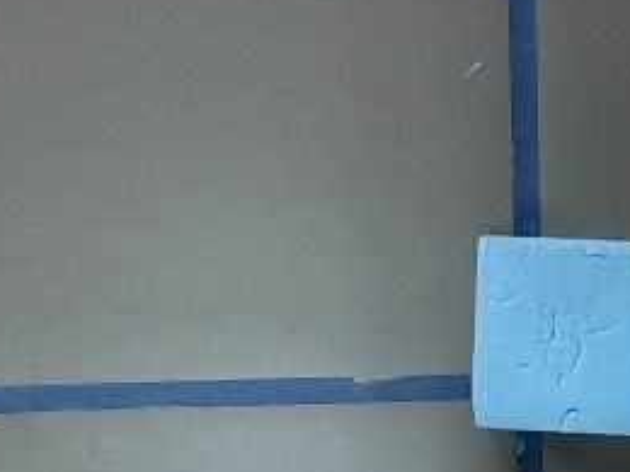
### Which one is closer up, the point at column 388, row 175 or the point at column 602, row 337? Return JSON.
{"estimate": "point at column 602, row 337"}

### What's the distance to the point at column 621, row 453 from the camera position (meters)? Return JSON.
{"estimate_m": 0.400}

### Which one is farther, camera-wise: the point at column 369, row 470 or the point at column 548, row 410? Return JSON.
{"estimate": "point at column 369, row 470"}

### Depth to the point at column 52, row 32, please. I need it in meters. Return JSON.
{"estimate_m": 0.424}

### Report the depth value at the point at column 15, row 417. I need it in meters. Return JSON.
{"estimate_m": 0.431}

